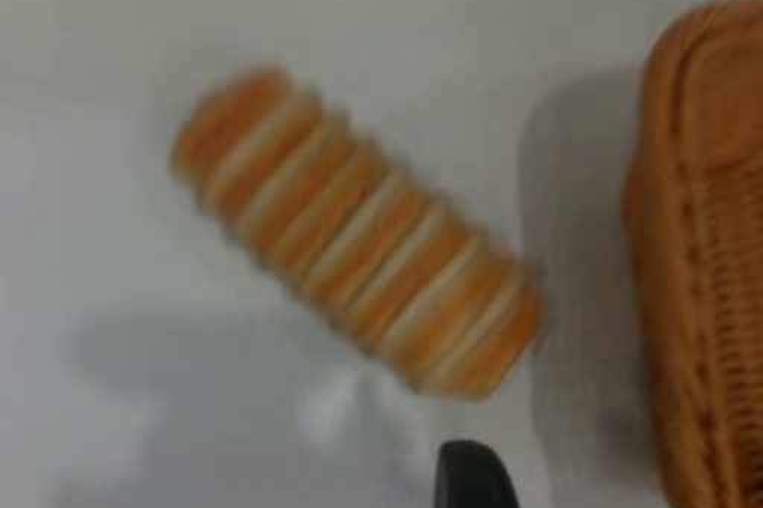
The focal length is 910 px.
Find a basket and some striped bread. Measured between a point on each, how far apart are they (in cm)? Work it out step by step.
Basket: pixel (695, 176), depth ≈ 26.5 cm
Striped bread: pixel (373, 249), depth ≈ 28.8 cm
Difference across the image ≈ 9.3 cm
Depth difference = 28.8 - 26.5 = 2.3 cm
Distance = √(difference across the image² + depth difference²) = √(9.3² + 2.3²) = 9.6 cm
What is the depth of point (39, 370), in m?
0.312
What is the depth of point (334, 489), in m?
0.314
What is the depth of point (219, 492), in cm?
31.0
